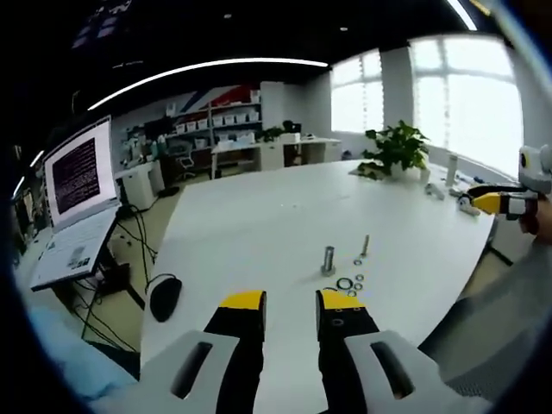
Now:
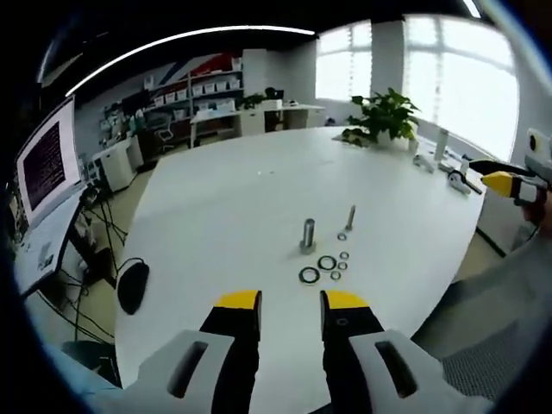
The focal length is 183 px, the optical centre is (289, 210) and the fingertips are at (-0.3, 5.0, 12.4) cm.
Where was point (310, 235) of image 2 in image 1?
[329, 260]
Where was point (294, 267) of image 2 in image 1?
[315, 287]
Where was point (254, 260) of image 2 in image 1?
[280, 281]
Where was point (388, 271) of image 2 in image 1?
[399, 291]
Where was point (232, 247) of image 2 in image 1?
[259, 270]
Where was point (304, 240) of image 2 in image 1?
[324, 264]
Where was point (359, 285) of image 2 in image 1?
[371, 302]
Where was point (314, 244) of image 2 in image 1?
[333, 268]
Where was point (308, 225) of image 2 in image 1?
[328, 251]
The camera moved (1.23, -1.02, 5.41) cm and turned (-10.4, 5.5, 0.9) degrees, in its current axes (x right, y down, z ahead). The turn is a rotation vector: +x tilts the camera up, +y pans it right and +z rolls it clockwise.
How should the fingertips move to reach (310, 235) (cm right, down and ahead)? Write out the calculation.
Same point in image 1: (329, 260)
Lens distortion: too large to triangulate
Depth ≈ 31.0 cm
Right of the camera = (x - centre x) × depth / focal length = (310 - 289) × 31.0 / 183 = 3.6 cm
Down from the camera = (y - centre y) × depth / focal length = (235 - 210) × 31.0 / 183 = 4.2 cm
From the fingertips = (right, down, depth) - fingertips = (3.6, 4.2, 31.0) - (-0.3, 5.0, 12.4) = (3.9, -0.8, 18.6) cm
Is that point where the fingertips would close? no
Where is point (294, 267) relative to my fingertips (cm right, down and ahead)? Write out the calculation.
Same point in image 1: (315, 287)
Lens distortion: too large to triangulate
Depth ≈ 30.8 cm
Right of the camera ≈ 1.0 cm
Down from the camera ≈ 9.9 cm
From the fingertips = (right, down, depth) - fingertips = (1.0, 9.9, 30.8) - (-0.3, 5.0, 12.4) = (1.3, 4.9, 18.4) cm
Is that point where the fingertips would close? no
